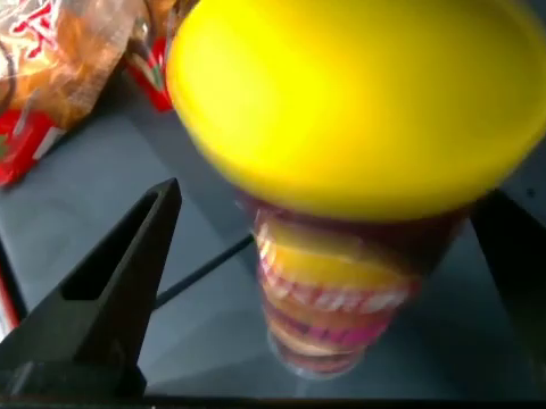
Report the point-to-point distance between the spot at pixel (54, 303) and the spot at pixel (485, 85). (Unit: mm) Format: JSON
Answer:
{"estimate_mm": 94}
Estimate the distance between the camera and the spot at pixel (88, 59). (Unit: mm) Format: JSON
Answer:
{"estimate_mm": 308}
what is distance of the spot at pixel (171, 140) to the camera
(Unit: mm) Format: JSON
Answer:
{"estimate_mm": 351}
Work out how far the spot at pixel (54, 303) is from the camera's viewpoint. (Unit: mm) Format: JSON
Answer:
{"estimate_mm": 80}
Along the viewing direction, how far away is the spot at pixel (248, 391)? (Unit: mm) Format: JSON
Answer:
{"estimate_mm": 230}
